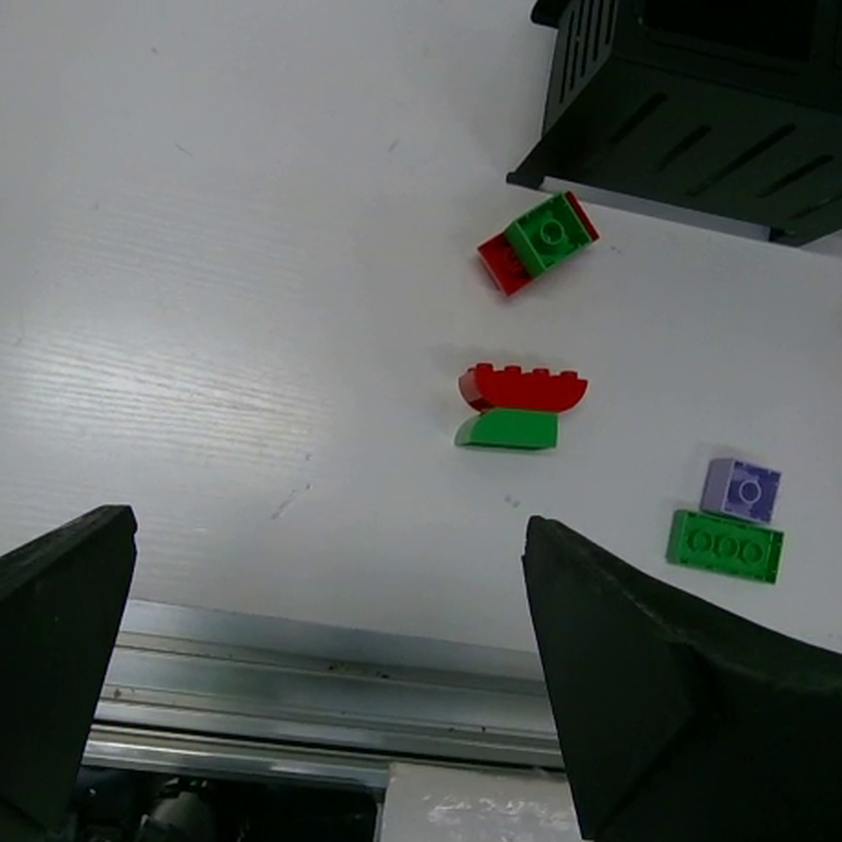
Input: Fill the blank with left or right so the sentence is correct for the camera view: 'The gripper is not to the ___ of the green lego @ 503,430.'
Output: right
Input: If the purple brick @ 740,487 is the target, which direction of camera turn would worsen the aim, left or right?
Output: left
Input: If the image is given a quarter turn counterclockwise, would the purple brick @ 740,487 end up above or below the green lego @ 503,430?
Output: above
